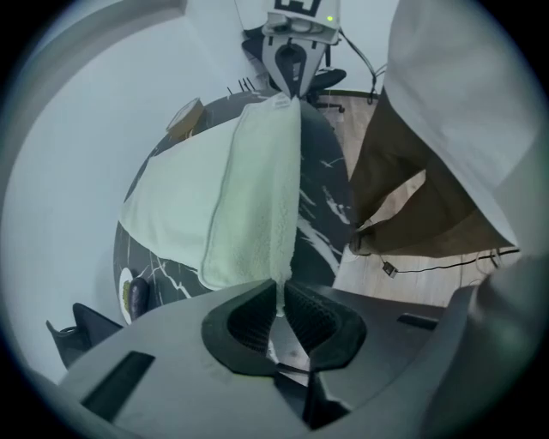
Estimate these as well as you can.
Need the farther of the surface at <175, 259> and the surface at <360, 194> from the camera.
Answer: The surface at <360, 194>
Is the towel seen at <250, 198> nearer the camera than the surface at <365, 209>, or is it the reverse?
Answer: The towel seen at <250, 198>
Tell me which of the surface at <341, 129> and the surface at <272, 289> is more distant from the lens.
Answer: The surface at <341, 129>
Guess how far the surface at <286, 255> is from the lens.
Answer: 0.117 m
